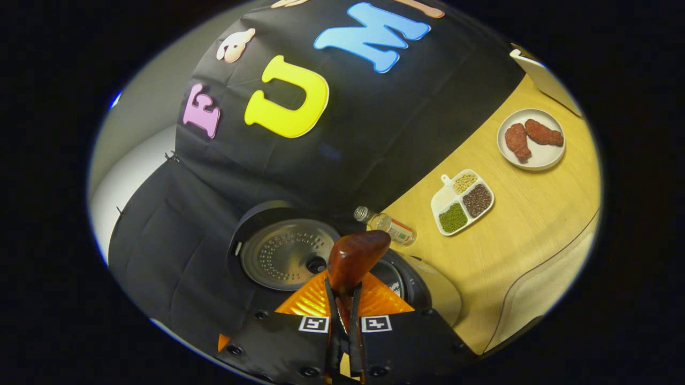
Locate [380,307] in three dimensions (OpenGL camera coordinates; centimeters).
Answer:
(2.1, -7.5, -8.1)

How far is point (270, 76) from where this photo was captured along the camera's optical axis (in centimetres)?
45.4

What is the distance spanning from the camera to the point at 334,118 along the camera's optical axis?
551mm

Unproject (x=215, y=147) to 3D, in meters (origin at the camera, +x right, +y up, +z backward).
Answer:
(-0.700, 0.298, -0.704)

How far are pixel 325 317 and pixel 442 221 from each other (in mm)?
430

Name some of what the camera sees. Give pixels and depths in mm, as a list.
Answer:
- open cooker (406, 278): 204 mm

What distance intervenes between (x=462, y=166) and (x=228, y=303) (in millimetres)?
1196

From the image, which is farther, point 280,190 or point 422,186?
point 280,190

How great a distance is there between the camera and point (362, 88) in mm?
463

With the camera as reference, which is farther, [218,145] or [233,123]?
[218,145]

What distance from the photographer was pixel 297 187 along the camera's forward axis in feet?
2.554

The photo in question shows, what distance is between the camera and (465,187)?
37.6 centimetres

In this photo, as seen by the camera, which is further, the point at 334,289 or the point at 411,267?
the point at 411,267

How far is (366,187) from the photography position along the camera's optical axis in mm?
719

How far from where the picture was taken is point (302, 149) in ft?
2.137

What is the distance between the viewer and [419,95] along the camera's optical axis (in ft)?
1.440

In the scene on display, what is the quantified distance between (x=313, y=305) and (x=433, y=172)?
2.066 feet

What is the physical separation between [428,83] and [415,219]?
1.728 ft
